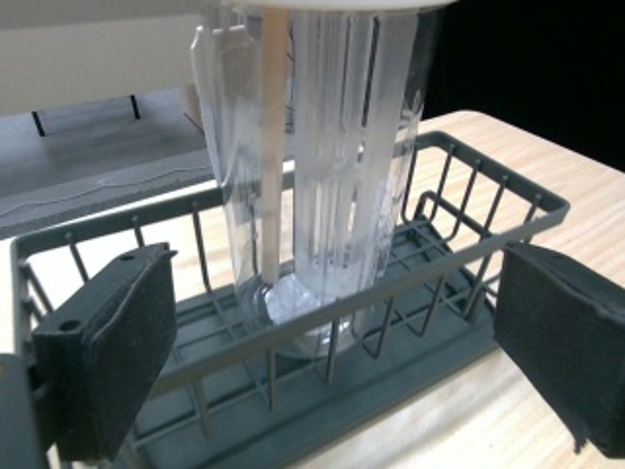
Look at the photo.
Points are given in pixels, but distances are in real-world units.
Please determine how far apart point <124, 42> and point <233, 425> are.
Approx. 1.46 m
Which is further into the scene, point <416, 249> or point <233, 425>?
Point <416, 249>
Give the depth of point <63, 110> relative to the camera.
Approx. 2.14 m
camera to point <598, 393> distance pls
Approx. 0.07 m
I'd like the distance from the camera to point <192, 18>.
Approx. 1.40 m
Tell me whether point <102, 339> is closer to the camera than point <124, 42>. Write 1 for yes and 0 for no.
1
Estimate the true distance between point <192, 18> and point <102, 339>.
Approx. 1.57 m
